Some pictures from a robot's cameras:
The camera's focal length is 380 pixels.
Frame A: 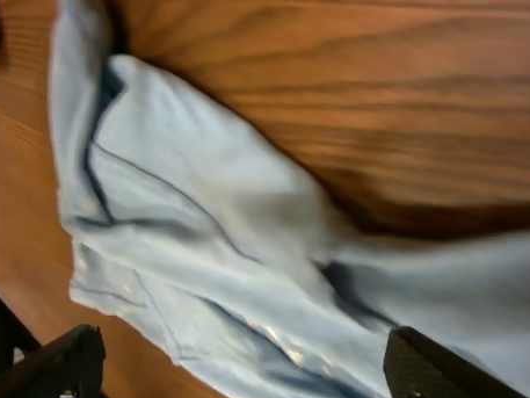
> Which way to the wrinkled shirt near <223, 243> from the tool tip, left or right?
Left
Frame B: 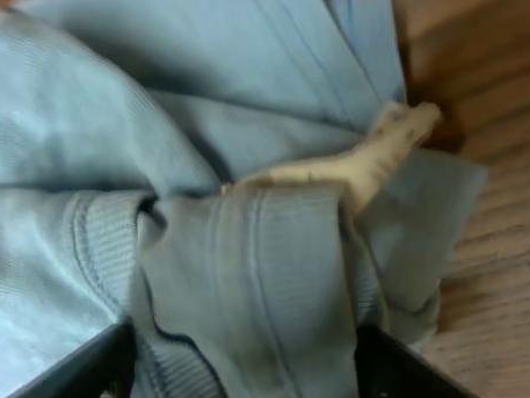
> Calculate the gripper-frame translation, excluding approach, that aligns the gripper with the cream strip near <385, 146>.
3.5 cm to the right, 4.6 cm up
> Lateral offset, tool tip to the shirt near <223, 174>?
0.6 cm to the left
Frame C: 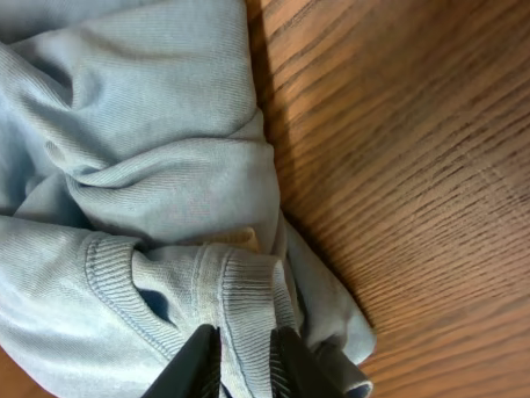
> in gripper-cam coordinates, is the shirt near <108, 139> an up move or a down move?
Up
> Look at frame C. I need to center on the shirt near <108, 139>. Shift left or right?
Left
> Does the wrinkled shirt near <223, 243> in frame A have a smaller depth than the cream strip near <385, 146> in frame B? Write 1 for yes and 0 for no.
0
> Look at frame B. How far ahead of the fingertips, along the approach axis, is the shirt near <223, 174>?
About 3.0 cm
